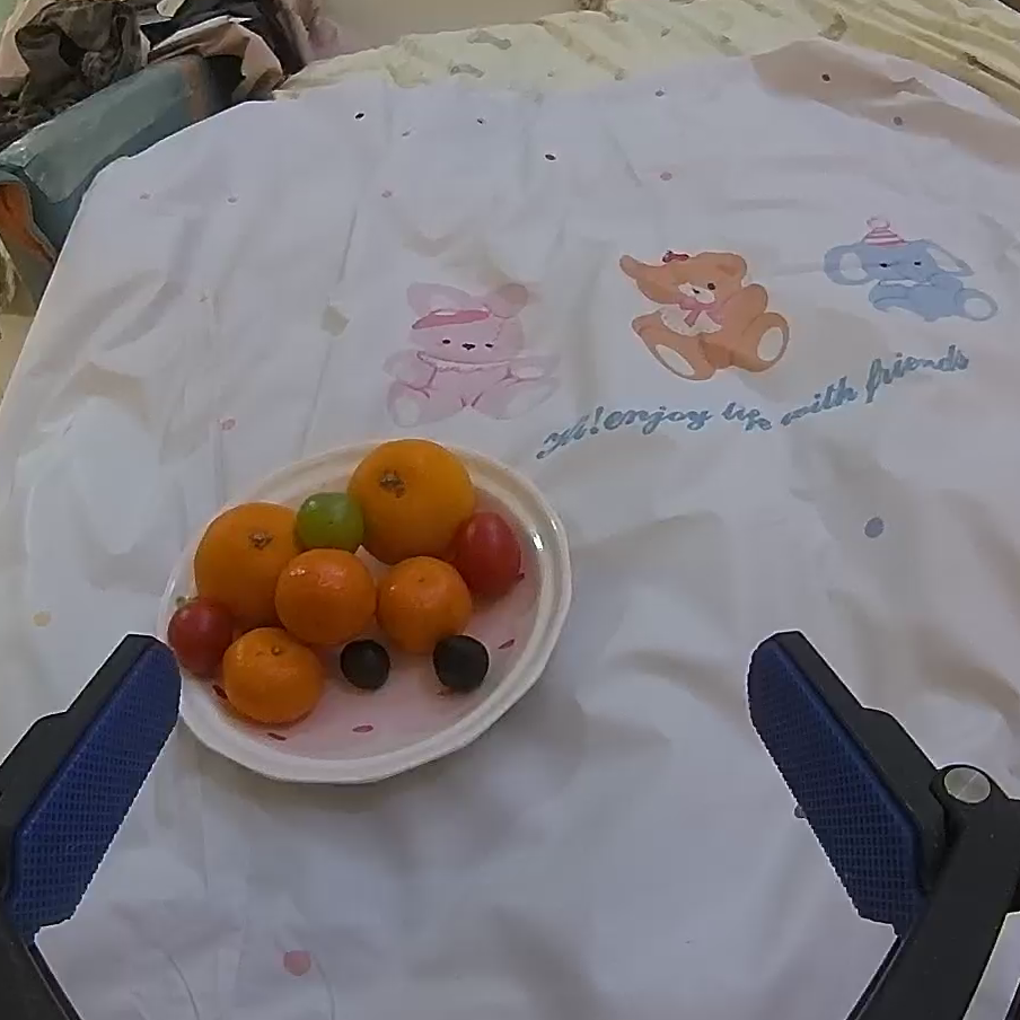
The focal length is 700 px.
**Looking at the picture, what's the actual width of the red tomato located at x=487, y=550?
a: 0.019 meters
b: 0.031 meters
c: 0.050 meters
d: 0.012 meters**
b: 0.031 meters

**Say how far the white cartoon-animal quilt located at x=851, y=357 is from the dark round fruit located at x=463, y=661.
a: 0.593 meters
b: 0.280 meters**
b: 0.280 meters

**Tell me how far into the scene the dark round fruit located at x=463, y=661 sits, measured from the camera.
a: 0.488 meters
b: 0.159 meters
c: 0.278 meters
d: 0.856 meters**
c: 0.278 meters

